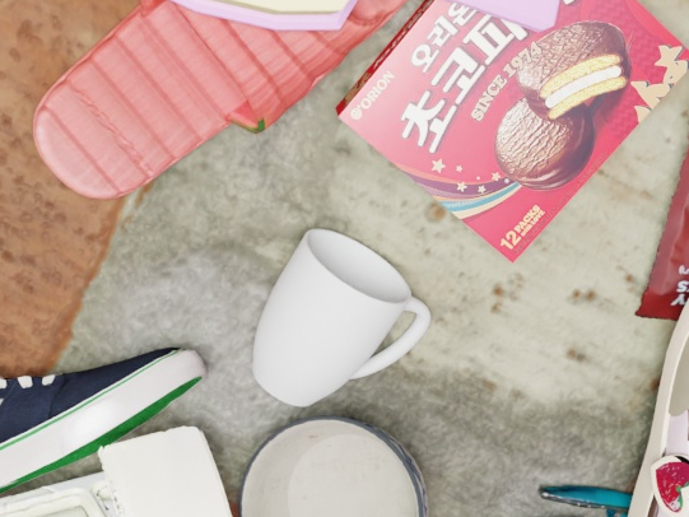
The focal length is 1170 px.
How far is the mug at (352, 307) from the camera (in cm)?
69.8
